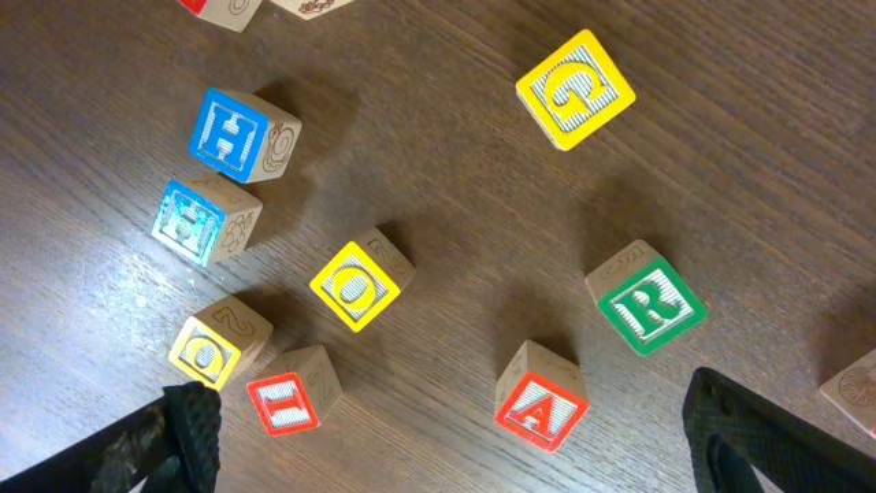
> In the camera image, with column numbers increasing rightward, does the blue block at (x=233, y=125) have a larger or smaller column number than the gripper?
Smaller
> If I put my fingers on the left side of the yellow-framed block at (x=366, y=271), from the camera's view, are they between the yellow-framed block at (x=366, y=271) and the blue block at (x=233, y=125)?
Yes
